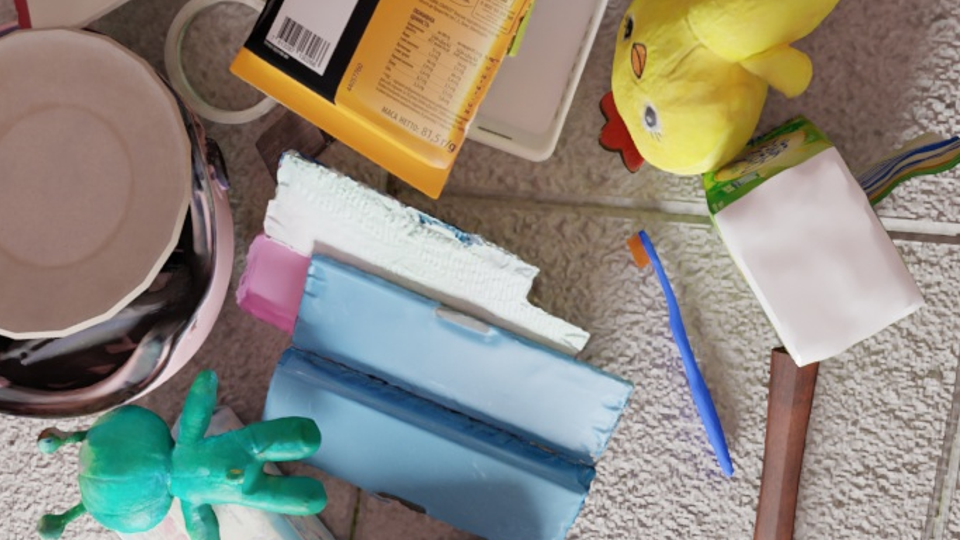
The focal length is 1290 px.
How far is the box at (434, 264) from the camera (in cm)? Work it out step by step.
Edges: (265, 209), (581, 351)
Physical size across the line of sight ≈ 23.1 cm
Size in pixels = √((581 - 265)² + (351 - 209)²) = 346 px
Depth = focal length × physical size / size in pixels = 1290 × 23.1 / 346 = 86.1 cm
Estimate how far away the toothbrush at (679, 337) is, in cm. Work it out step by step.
Edges: (636, 232), (733, 470)
Physical size across the line of sight ≈ 17.6 cm
Size in pixels = √((733 - 636)² + (470 - 232)²) = 257 px
Depth = focal length × physical size / size in pixels = 1290 × 17.6 / 257 = 88.3 cm
